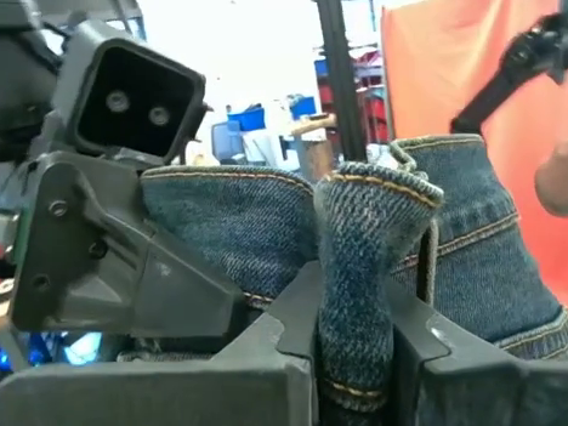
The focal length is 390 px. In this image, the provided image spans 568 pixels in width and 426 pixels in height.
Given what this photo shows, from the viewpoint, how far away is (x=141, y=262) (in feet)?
0.429

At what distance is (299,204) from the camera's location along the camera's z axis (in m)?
0.119

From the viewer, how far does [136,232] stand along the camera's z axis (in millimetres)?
131

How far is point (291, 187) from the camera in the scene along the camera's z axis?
0.120 m

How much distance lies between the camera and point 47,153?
0.141 m

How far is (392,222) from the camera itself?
0.229 ft

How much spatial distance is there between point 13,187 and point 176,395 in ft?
0.440

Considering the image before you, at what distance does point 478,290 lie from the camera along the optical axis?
0.136 metres

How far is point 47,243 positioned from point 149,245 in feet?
0.117

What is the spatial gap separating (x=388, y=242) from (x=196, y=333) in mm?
76

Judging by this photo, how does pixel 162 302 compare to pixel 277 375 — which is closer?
pixel 277 375

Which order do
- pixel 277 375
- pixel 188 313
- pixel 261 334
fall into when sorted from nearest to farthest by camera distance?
pixel 277 375, pixel 261 334, pixel 188 313

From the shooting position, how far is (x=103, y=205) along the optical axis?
0.135 m

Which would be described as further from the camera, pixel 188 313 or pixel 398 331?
pixel 188 313

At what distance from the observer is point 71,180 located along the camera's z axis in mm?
133

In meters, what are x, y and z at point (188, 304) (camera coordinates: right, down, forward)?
(-0.029, 0.028, 0.122)

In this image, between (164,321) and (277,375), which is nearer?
(277,375)

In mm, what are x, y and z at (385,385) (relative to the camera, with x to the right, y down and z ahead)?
(18, 30, 68)

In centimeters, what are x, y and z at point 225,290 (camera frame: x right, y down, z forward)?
(-1.7, 2.3, 11.7)

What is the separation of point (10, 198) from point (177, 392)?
0.446 feet

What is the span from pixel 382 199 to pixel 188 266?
7.3cm

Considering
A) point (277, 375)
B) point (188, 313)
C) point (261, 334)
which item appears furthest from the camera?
point (188, 313)

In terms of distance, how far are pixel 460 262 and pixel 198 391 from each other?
0.396 feet
